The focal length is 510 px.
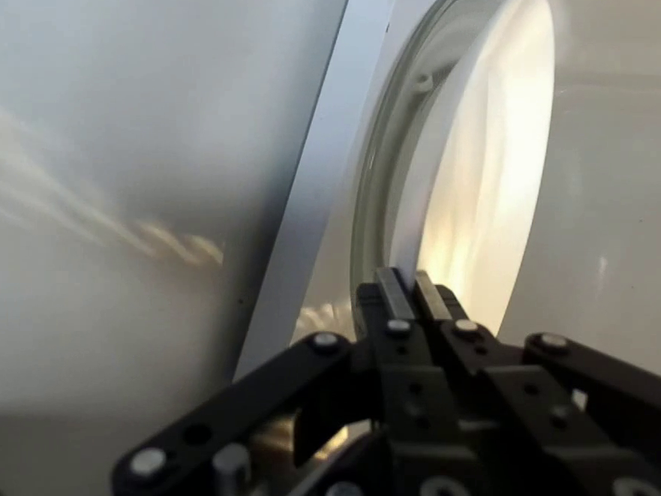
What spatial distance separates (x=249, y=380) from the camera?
0.106 m

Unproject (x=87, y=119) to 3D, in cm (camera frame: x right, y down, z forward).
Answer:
(-8.8, -4.7, 18.1)

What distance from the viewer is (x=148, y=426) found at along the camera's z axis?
24.3 cm

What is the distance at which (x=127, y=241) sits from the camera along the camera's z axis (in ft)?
0.679

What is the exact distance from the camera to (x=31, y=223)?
6.83 inches

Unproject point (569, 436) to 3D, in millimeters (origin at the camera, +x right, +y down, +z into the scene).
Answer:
(38, 30, 86)

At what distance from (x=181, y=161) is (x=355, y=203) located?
88 millimetres

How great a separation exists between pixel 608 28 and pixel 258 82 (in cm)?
28.2

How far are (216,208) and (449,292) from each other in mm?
127

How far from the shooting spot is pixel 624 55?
0.401 m

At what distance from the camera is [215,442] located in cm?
8.8

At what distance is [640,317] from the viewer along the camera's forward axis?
42.3cm

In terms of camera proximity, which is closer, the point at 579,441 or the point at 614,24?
the point at 579,441

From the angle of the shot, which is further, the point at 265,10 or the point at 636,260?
the point at 636,260

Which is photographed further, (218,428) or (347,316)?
(347,316)

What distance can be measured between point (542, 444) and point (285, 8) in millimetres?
227

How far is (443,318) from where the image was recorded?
13.6 centimetres

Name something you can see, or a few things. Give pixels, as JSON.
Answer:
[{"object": "glass turntable", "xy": [375, 173]}, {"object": "white plate", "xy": [496, 151]}]
